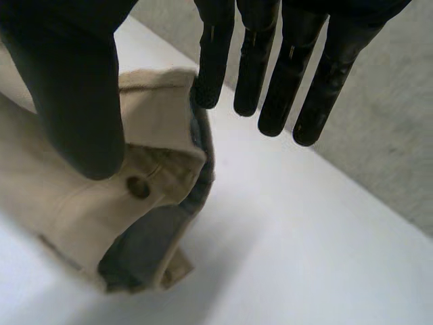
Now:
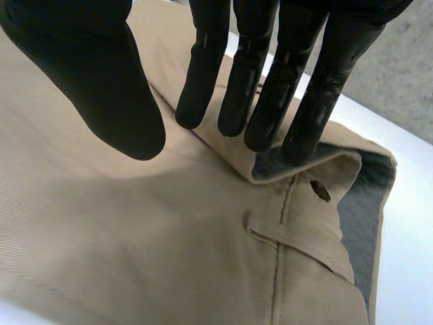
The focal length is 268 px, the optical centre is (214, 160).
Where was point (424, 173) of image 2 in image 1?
[290, 165]
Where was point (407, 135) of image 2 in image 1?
[289, 137]
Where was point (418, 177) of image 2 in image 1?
[285, 168]
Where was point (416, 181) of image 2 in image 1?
[283, 171]
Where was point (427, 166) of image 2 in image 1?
[295, 160]
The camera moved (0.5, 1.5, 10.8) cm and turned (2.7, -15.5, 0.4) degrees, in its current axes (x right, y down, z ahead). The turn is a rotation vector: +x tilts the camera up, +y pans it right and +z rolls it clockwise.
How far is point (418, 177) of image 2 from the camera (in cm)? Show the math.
Same point in image 1: (285, 168)
Lens distortion: small
Corrected for the turn = (285, 168) rotated by (-2.7, 15.5, -0.4) degrees = (371, 182)
Disparity in x = 371 - 418 = -47 px
Pixels from centre = 371 - 214 = 157 px
Depth = (focal length * move right - pixels from centre * move ahead) / disparity = (268 * 0.5 - 157 * 10.8) / (-47) = (134 - 1695.6) / (-47) = -1561.6 / (-47) = 33.2 cm
